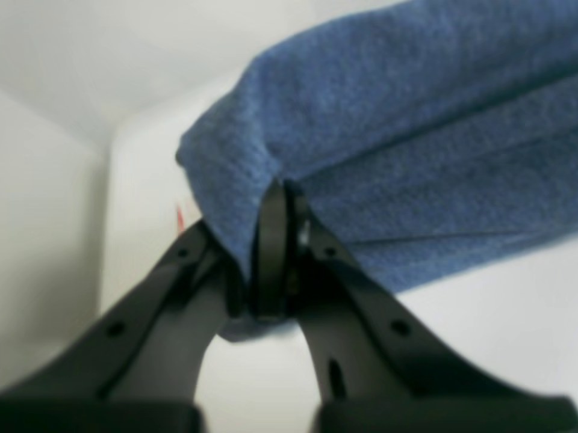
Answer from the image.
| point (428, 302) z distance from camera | 327 millimetres. |
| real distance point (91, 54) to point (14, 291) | 383 millimetres. |
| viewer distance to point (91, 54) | 481 millimetres. |
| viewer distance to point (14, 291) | 458 millimetres. |
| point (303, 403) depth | 334 millimetres. |
